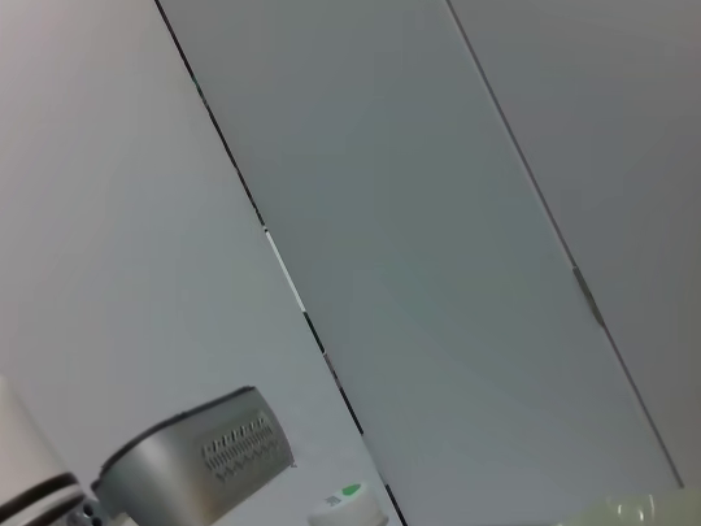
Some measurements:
Q: What is the depth value of pixel [386, 438]?
a) 0.525 metres
b) 1.469 metres
c) 0.878 metres
d) 2.459 metres
A: c
Q: Checking: how far is pixel [251, 114] from my camera right now?
a) 0.864 metres
b) 0.271 metres
c) 0.483 metres
d) 0.151 metres
A: a
Q: Could you estimate how far pixel [548, 152] is from the camera?
a) 2.248 metres
b) 0.285 metres
c) 0.567 metres
d) 1.129 metres
A: c
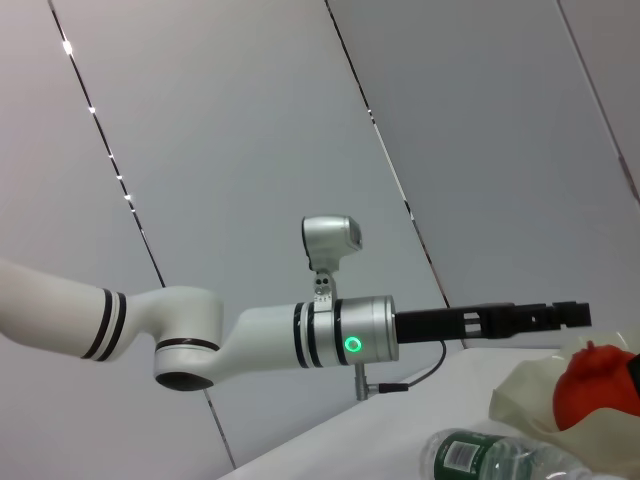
Q: What is the depth value of the bottle at pixel [481, 460]?
a) 0.225 metres
b) 0.429 metres
c) 0.118 metres
A: b
Q: Checking: how far is pixel [254, 356] from my camera right now?
a) 0.872 metres
b) 0.519 metres
c) 2.464 metres
d) 1.466 metres
A: b
Q: Could you estimate how far pixel [572, 278] is from the camera?
a) 0.351 metres
b) 0.739 metres
A: b
